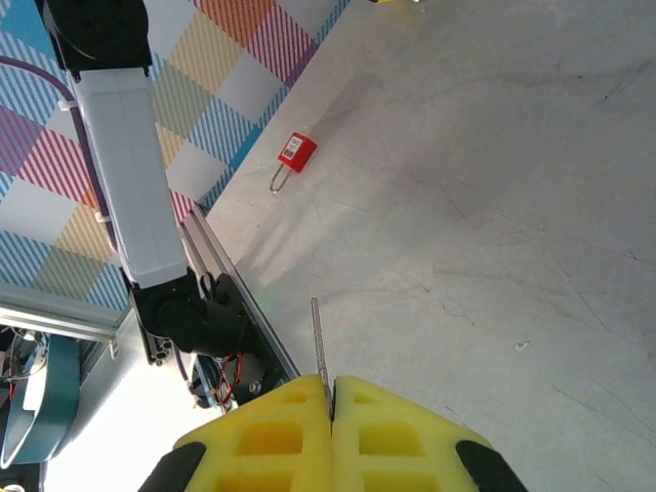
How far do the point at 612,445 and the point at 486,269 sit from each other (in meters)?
0.139

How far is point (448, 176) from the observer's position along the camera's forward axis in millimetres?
381

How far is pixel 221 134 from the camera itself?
69.1 cm

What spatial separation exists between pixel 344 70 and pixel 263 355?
0.397 m

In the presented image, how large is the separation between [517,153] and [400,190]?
115mm

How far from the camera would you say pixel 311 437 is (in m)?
0.066

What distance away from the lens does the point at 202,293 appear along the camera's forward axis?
1.971 ft

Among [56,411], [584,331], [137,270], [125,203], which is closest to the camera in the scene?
[584,331]

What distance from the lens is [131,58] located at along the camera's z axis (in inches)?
12.10

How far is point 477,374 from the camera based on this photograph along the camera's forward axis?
0.981 ft

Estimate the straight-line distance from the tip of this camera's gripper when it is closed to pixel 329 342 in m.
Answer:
0.318

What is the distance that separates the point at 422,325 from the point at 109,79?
32.0cm

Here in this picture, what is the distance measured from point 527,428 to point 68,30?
0.414 metres

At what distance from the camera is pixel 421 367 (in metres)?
0.330

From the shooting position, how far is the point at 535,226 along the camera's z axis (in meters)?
0.309

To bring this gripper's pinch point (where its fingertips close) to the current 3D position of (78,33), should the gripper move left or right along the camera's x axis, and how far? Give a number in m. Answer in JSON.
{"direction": "left", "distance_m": 0.174}

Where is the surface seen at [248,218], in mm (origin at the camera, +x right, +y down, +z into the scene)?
(-109, -42, 590)

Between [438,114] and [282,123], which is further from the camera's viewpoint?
[282,123]

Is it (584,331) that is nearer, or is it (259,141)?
(584,331)

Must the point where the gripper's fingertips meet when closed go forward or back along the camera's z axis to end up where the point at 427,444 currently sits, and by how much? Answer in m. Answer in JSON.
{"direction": "back", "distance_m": 0.029}

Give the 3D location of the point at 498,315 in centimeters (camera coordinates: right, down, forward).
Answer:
(13.3, 5.1, 30.5)

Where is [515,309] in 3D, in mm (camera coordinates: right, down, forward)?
(143, 46, 298)

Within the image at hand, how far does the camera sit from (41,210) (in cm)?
61.5

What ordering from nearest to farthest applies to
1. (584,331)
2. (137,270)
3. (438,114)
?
(584,331) < (137,270) < (438,114)

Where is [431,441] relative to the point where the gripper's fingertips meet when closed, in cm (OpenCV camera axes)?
(1.6, -0.4, -2.8)

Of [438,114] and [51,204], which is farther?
[51,204]

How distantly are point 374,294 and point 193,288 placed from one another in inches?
7.40
